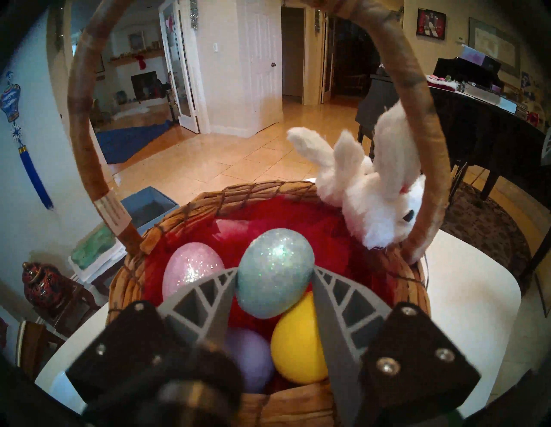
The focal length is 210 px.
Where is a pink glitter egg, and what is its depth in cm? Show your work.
Pixel: (190, 271)
Edge pixels: (163, 278), (215, 251)
Size in the image = √((215 − 163)² + (278 − 251)²) = 59 px
Physical size ≈ 3.4 cm
Depth = focal length × physical size / size in the image = 210 × 3.4 / 59 = 12.1 cm
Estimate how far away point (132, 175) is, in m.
2.227
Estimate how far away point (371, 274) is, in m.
0.165
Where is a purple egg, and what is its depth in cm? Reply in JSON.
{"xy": [247, 355], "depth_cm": 10.3}
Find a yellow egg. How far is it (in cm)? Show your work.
Pixel: (298, 340)
Edge pixels: (289, 310), (303, 384)
Size in the image = √((303 − 289)² + (384 − 310)²) = 75 px
Physical size ≈ 3.8 cm
Depth = focal length × physical size / size in the image = 210 × 3.8 / 75 = 10.6 cm
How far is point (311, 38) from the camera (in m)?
3.724
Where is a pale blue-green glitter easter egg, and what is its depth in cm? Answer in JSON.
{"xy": [275, 270], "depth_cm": 10.7}
